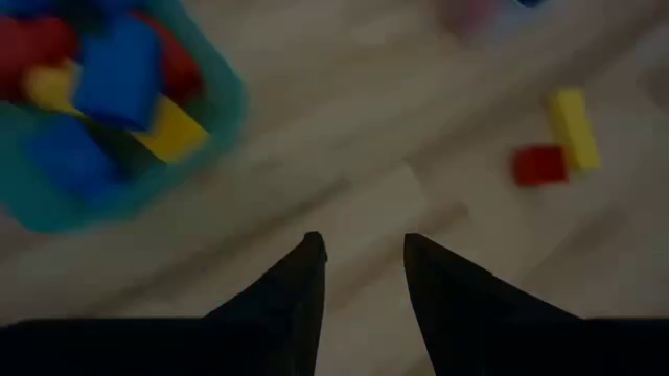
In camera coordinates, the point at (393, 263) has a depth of 261 mm.
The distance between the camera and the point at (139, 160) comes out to 223 mm.
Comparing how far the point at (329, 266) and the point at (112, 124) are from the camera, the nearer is the point at (112, 124).
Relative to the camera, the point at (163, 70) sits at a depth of 209 mm.
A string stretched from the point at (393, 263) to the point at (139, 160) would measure 194 mm.
